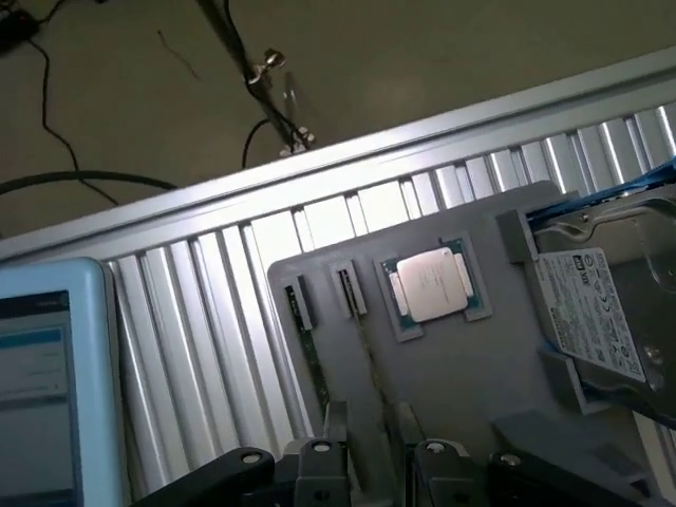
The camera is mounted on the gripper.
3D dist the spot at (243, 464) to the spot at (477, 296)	215 mm
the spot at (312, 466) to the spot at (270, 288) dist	206 mm
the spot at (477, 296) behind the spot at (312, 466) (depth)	182 mm
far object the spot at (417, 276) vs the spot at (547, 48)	the spot at (547, 48)
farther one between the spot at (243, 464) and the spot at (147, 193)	the spot at (147, 193)
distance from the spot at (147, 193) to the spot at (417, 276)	1133 mm
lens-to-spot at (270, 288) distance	290 mm
